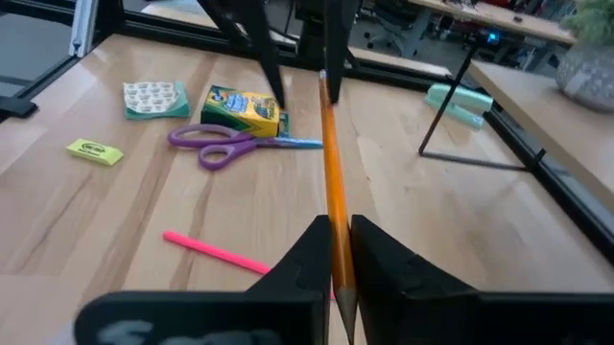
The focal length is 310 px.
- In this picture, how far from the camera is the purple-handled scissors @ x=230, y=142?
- 14.9 inches
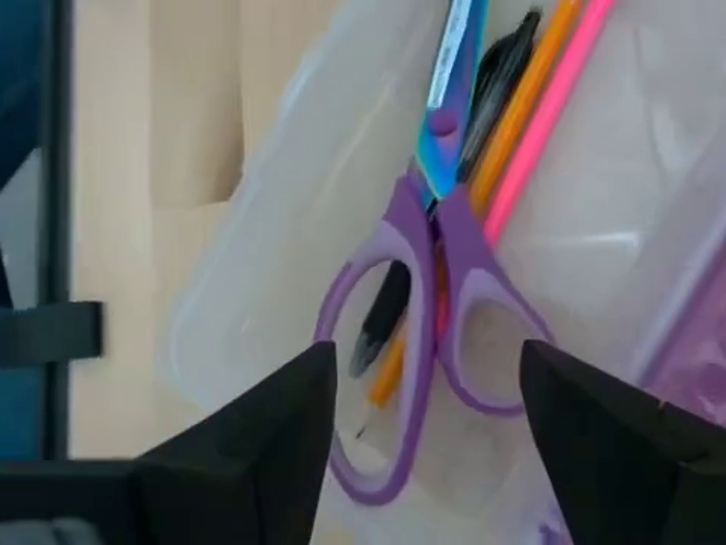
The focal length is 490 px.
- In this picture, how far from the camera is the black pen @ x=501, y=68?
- 6.6 inches
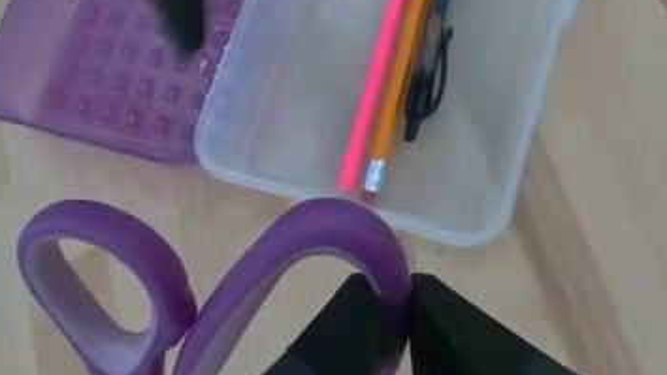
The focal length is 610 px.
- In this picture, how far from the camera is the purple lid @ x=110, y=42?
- 12.7 inches
